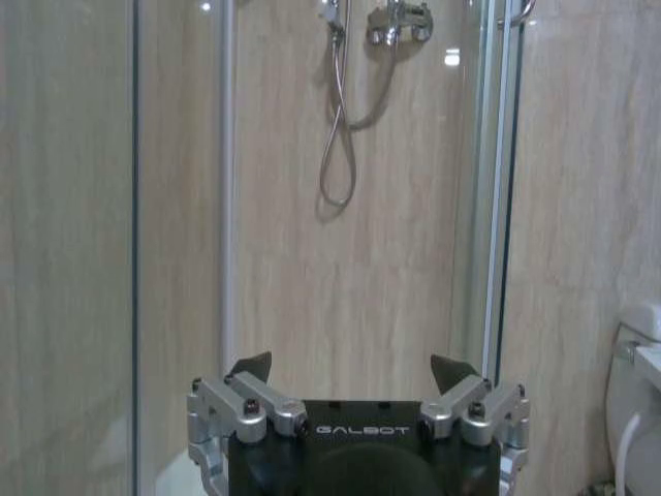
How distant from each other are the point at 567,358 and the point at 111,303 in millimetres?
1251

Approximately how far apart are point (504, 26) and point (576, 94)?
1.729ft

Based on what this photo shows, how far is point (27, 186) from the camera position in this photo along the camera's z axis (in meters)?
0.597

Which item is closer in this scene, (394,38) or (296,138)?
(394,38)

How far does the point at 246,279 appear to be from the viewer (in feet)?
4.069

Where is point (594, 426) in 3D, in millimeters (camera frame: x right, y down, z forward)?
(771, 398, 1006)

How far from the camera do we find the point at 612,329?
3.251 ft

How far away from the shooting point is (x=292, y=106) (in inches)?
46.89

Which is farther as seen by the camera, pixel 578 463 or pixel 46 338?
pixel 578 463

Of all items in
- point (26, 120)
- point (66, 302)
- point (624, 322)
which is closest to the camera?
point (26, 120)

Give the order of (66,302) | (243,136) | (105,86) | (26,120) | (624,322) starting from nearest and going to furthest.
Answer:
(26,120)
(66,302)
(105,86)
(624,322)
(243,136)

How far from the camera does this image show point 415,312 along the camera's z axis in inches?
43.71

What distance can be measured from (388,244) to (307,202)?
304 mm

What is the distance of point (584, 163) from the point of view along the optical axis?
3.293 feet

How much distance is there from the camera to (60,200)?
65.2 cm

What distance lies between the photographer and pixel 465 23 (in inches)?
42.06

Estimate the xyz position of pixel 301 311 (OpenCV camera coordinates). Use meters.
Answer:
(-0.125, 0.166, 1.200)

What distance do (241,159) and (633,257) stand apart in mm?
1221

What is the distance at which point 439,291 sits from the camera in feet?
3.585

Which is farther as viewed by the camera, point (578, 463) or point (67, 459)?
point (578, 463)

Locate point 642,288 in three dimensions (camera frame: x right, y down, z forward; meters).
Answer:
(0.884, 0.087, 0.974)

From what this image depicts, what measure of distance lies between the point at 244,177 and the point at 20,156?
0.687 m

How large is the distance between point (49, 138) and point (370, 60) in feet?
2.891
